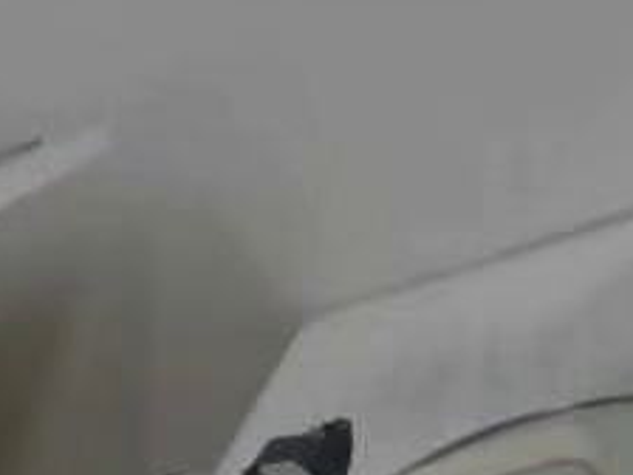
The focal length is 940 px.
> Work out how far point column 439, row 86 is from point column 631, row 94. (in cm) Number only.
15.1
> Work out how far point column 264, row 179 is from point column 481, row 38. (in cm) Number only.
21.4
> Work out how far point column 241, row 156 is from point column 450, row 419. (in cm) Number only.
33.6
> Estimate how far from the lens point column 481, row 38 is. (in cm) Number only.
70.9
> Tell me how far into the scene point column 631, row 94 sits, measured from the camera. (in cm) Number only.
69.5
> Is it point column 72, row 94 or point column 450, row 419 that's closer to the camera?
point column 450, row 419
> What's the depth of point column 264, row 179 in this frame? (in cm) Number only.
78.9
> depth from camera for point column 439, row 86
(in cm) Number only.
72.9
